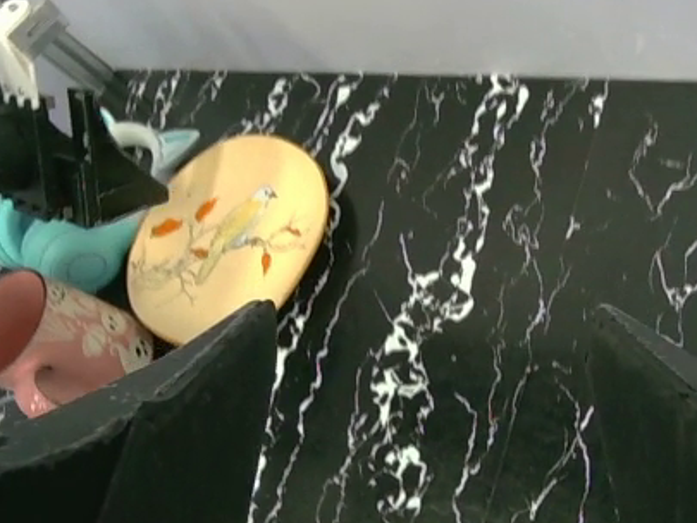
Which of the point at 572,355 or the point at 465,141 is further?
the point at 465,141

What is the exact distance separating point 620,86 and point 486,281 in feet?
0.61

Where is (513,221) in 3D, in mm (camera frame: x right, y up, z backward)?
(123, 30, -491)

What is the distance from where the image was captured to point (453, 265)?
501 mm

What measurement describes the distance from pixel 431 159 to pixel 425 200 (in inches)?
1.54

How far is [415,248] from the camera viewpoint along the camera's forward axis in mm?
524

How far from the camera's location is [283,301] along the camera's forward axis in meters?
0.56

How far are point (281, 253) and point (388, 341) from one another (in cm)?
12.8

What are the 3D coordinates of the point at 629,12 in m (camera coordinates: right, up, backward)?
(0.191, 0.170, -0.433)

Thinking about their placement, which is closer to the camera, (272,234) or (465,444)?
(465,444)

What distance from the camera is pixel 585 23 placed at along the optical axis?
0.46 metres

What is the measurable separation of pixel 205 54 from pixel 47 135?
269 millimetres

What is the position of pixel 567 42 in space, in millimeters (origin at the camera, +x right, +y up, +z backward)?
(164, 166, -486)

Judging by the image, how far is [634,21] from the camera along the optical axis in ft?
1.44

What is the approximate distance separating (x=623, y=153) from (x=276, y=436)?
1.084ft

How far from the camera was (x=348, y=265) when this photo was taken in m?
0.55

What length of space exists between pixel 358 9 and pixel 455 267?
0.23 meters

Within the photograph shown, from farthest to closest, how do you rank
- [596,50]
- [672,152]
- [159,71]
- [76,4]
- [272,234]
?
[159,71]
[76,4]
[272,234]
[596,50]
[672,152]

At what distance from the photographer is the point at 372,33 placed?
570 mm

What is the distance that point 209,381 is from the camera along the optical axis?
0.368 ft

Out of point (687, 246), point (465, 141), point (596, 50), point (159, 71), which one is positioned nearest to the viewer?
point (687, 246)

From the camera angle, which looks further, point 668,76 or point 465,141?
point 465,141

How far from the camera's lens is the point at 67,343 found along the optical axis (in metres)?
0.53
